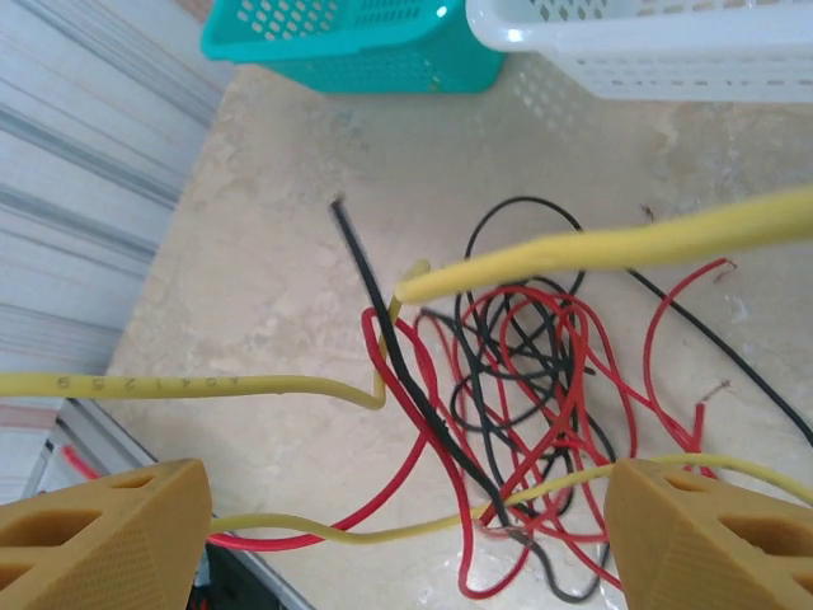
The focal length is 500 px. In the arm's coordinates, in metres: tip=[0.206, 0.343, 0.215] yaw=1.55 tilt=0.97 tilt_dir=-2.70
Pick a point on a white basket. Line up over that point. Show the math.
White basket: pixel (628, 50)
Where the gripper would land: (625, 488)
Error right in the image ≈ 0.046 m
Error up in the image ≈ 0.166 m
Image right, in the arm's axes = (cos(yaw), sin(yaw)) = (cos(1.55), sin(1.55)) = (0.021, 1.000)
Image up, in the arm's axes = (-sin(yaw), cos(yaw)) = (-1.000, 0.021)
Move = error right * image right + error up * image up = 0.046 * (0.021, 1.000) + 0.166 * (-1.000, 0.021) = (-0.165, 0.049) m
Goal = tip + move = (0.206, 0.343) + (-0.165, 0.049) = (0.041, 0.392) m
Distance to move = sqrt((-0.165)^2 + 0.049^2) = 0.172 m
Lined up already (within 0.02 m)? 0.172 >= 0.02, so no
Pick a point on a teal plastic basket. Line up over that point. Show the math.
Teal plastic basket: pixel (332, 45)
Where the gripper would land: (625, 488)
Error right in the image ≈ -0.113 m
Error up in the image ≈ 0.258 m
Image right, in the arm's axes = (cos(yaw), sin(yaw)) = (cos(1.55), sin(1.55)) = (0.021, 1.000)
Image up, in the arm's axes = (-sin(yaw), cos(yaw)) = (-1.000, 0.021)
Move = error right * image right + error up * image up = -0.113 * (0.021, 1.000) + 0.258 * (-1.000, 0.021) = (-0.260, -0.108) m
Goal = tip + move = (0.206, 0.343) + (-0.260, -0.108) = (-0.054, 0.235) m
Distance to move = sqrt((-0.260)^2 + (-0.108)^2) = 0.282 m
Lined up already (within 0.02 m)? 0.282 >= 0.02, so no
